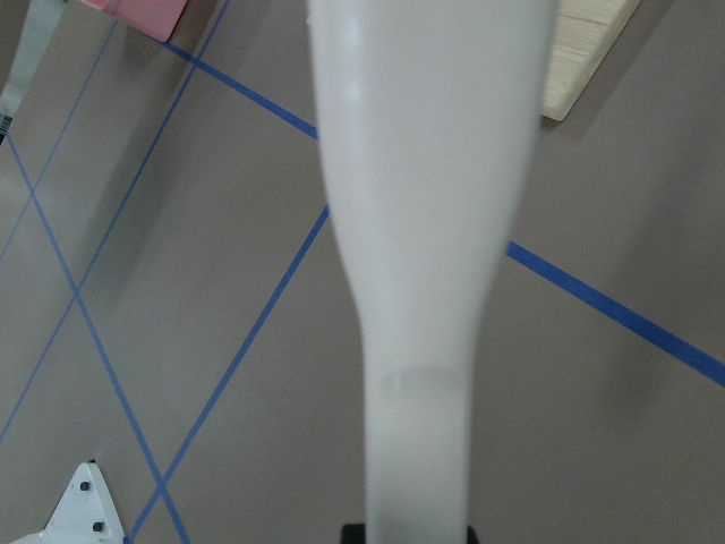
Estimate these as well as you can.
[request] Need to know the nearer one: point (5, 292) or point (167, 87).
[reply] Looking at point (5, 292) and point (167, 87), the camera sits closer to point (167, 87).
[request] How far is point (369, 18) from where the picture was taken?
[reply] From the lens, point (369, 18) is about 89 millimeters away.
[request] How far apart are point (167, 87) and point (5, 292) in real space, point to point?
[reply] distance from point (167, 87) to point (5, 292) is roughly 576 millimeters
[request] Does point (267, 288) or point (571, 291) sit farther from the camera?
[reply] For point (267, 288) versus point (571, 291), the deeper object is point (267, 288).
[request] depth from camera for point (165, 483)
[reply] Seen from the camera, point (165, 483) lies at a depth of 549 millimeters.
